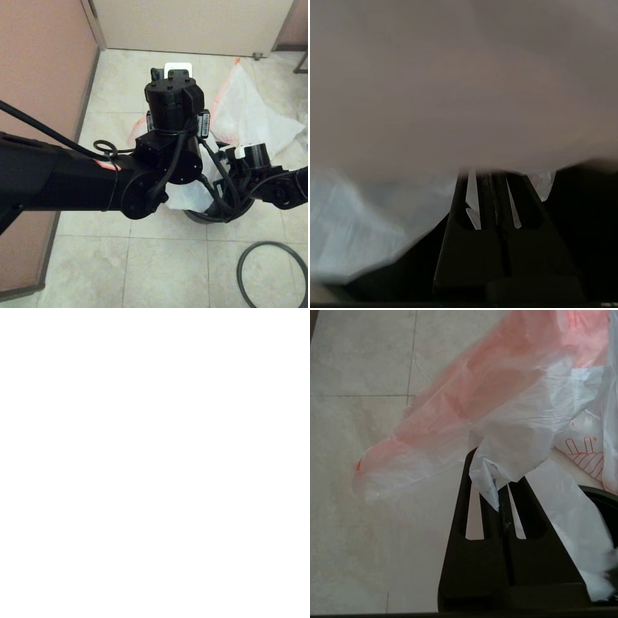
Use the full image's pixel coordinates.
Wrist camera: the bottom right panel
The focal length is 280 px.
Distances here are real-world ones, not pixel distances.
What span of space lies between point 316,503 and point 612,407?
27.66 inches

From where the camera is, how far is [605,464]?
0.592m

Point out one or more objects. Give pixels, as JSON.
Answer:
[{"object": "new bag", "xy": [534, 417]}]

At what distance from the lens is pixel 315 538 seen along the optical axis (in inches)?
24.25

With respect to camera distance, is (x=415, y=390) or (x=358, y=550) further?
(x=415, y=390)

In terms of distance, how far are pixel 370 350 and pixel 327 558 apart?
0.576 metres

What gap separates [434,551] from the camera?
23.45 inches

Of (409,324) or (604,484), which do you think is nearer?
(604,484)

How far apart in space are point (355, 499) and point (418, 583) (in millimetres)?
241

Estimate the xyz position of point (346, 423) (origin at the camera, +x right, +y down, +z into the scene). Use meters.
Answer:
(-0.307, -0.106, 0.728)

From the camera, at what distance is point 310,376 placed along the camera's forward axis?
0.787 m

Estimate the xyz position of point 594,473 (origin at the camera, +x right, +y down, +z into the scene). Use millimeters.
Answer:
(290, 20, 615)

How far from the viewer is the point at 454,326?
848 mm

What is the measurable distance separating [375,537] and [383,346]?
54.7cm

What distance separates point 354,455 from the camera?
27.20 inches

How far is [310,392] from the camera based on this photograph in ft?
2.518

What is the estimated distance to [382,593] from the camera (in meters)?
0.569
